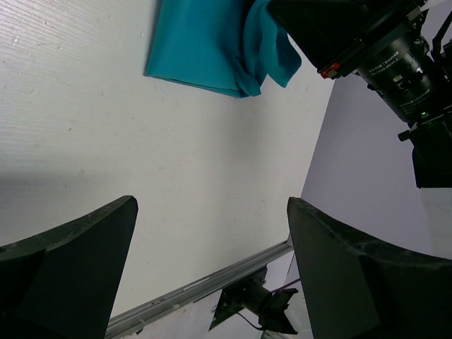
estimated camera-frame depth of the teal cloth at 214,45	334 millimetres
